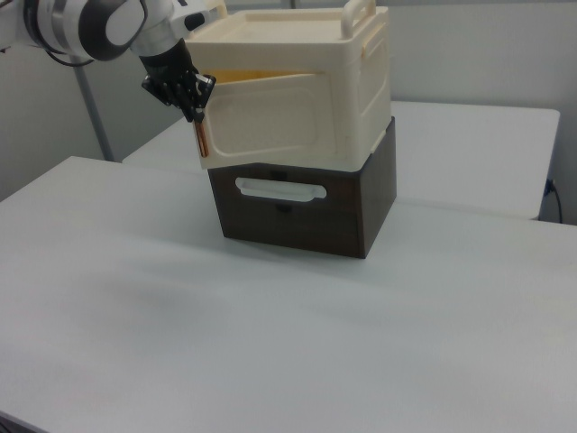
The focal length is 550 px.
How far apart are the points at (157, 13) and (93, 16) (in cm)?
12.0
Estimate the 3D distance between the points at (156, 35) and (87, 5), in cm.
13.2
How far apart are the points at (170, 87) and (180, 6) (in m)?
0.140
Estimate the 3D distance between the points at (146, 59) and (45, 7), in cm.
17.2
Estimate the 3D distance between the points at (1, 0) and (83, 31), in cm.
12.1
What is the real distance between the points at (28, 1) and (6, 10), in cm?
2.9
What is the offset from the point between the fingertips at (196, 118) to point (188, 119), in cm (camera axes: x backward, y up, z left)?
1.1, -0.4, 1.1
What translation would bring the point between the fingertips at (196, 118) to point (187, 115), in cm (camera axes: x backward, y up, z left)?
2.0, 0.3, 1.3
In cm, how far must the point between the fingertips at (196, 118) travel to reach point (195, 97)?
5.2
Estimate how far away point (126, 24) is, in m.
0.713
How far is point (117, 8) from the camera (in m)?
0.691
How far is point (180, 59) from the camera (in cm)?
85.4
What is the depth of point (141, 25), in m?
0.734
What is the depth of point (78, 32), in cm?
68.3
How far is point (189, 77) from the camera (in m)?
0.887
